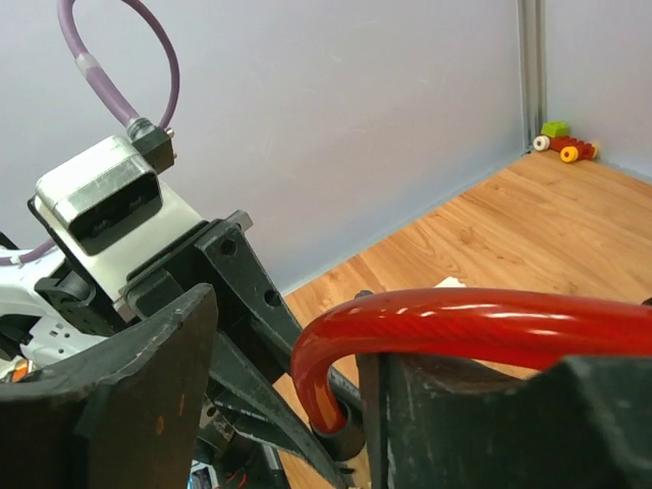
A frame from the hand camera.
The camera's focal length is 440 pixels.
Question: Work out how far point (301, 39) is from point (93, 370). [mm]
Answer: About 662 mm.

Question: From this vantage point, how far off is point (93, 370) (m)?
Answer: About 0.074 m.

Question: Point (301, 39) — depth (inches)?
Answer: About 25.5 in.

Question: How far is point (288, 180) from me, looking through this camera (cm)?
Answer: About 75.9 cm.

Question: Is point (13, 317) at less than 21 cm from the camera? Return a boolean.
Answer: False

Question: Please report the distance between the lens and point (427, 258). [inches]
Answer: About 29.7 in.

